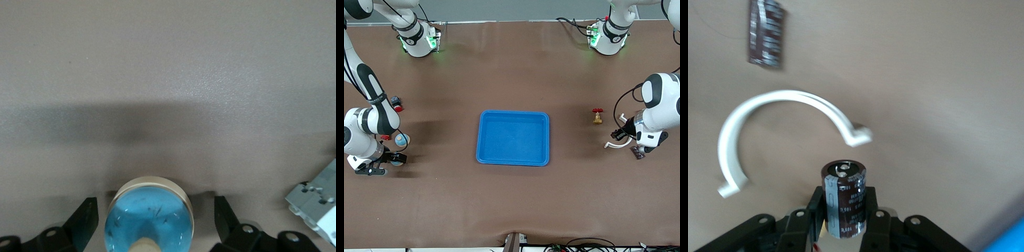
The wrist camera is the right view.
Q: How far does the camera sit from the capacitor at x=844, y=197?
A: approximately 12.7 cm
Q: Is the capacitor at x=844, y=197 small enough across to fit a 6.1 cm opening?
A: yes
